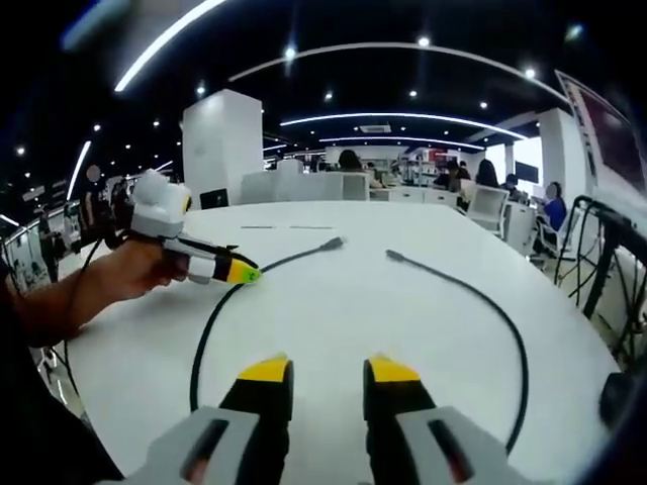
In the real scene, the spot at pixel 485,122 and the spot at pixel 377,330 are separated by 633.5 cm, point to point.
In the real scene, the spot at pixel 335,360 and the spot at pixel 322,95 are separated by 488.1 cm, point to point.
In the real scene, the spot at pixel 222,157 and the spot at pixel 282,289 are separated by 305.9 cm, point to point.
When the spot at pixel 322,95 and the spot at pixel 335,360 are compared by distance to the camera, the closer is the spot at pixel 335,360.
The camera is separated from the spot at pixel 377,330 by 17.6 cm.
